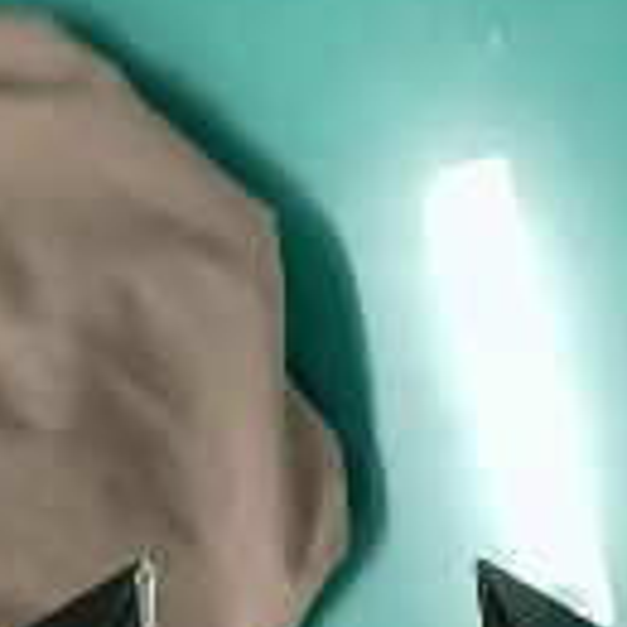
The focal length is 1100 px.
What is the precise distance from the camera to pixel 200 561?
0.319 meters

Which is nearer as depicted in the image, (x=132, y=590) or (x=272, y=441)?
(x=132, y=590)

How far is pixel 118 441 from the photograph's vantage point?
32.5cm

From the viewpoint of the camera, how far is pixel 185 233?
314 mm

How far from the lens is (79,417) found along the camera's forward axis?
0.328 m

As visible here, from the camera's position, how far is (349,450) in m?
0.322

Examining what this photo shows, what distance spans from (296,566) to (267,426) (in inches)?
1.60

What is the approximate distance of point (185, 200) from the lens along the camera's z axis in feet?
1.027

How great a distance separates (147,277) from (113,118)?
0.150 feet

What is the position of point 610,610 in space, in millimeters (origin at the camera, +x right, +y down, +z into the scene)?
(79, 79, 292)

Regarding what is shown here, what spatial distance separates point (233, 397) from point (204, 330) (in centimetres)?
2.1

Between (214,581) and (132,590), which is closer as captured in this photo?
(132,590)

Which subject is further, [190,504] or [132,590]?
[190,504]

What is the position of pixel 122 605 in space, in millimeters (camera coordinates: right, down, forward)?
(-25, 38, 142)

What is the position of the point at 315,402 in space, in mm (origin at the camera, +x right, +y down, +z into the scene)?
(1, 26, 325)

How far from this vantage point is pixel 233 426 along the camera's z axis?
0.311 metres

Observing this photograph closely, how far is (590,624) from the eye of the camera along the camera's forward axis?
13.4 cm

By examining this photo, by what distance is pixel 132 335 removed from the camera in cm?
32.5

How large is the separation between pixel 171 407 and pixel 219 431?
17 millimetres

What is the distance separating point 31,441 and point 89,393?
0.080 ft

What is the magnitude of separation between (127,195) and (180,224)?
2.0 centimetres
